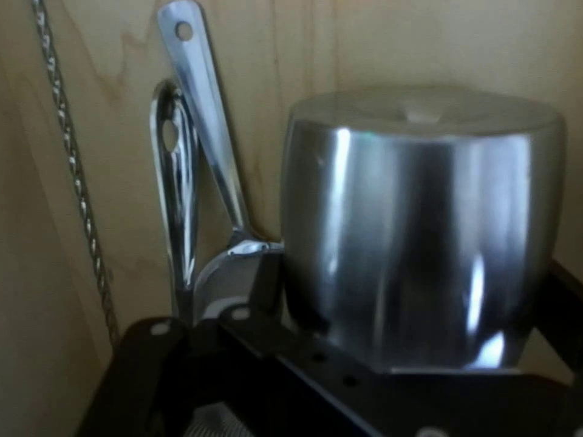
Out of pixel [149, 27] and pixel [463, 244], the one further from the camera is pixel [149, 27].
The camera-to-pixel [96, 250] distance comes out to 8 inches.
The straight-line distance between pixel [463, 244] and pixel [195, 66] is 5 inches.
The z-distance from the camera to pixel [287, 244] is 5 inches.
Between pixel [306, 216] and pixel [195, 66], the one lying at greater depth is pixel [195, 66].
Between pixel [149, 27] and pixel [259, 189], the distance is 3 inches.
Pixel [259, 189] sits 8 inches from the camera.
